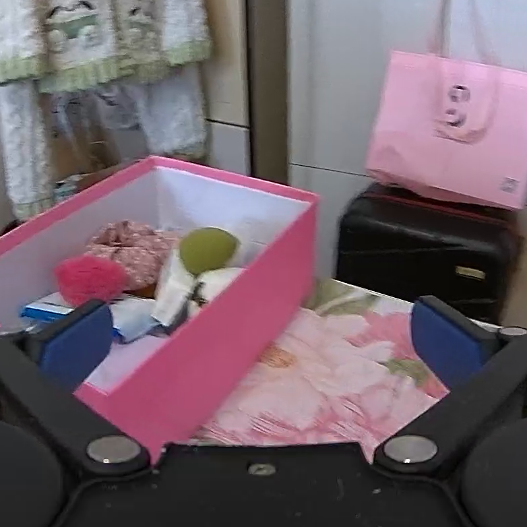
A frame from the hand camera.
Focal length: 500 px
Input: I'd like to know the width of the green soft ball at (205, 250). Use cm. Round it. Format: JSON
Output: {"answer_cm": 5}
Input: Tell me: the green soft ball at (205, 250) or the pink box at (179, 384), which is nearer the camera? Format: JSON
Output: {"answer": "pink box"}
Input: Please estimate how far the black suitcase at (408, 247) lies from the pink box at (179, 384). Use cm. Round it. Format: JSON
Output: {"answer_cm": 68}
